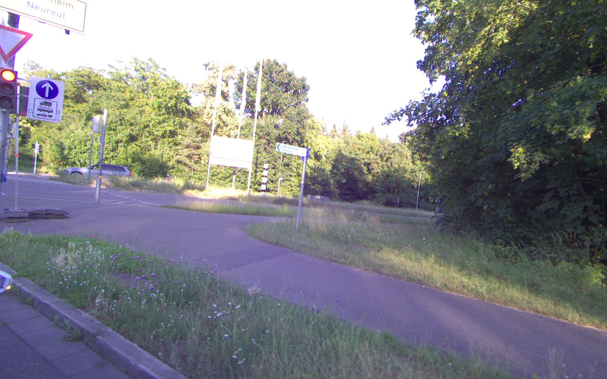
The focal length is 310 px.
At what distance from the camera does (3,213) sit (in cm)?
792

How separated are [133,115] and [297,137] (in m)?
24.4

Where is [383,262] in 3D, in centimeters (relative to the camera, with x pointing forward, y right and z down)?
(673, 170, 135)

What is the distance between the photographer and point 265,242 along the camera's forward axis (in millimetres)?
7848

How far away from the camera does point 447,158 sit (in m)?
10.2

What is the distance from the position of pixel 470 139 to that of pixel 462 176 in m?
1.85

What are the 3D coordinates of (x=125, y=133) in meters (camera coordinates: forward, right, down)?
(40.61, -23.33, -8.12)

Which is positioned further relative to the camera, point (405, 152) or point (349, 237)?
point (405, 152)

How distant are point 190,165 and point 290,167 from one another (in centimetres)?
1514

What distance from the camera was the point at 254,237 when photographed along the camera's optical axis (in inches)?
326

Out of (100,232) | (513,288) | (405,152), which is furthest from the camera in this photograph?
(405,152)

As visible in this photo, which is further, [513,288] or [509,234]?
[509,234]

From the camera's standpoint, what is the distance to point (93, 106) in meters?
44.5

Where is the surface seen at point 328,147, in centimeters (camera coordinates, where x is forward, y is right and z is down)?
(6887, 512, -1069)

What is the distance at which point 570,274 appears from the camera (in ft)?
20.9

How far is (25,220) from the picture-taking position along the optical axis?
23.0 ft

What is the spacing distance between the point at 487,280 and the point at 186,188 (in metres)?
20.6

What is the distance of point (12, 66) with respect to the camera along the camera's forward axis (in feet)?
22.0

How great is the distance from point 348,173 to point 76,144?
5220cm

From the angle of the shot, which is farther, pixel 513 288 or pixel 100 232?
pixel 100 232

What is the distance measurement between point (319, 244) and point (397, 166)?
60.3 metres

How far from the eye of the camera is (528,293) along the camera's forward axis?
5.45m

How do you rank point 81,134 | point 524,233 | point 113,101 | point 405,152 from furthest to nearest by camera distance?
1. point 405,152
2. point 113,101
3. point 81,134
4. point 524,233
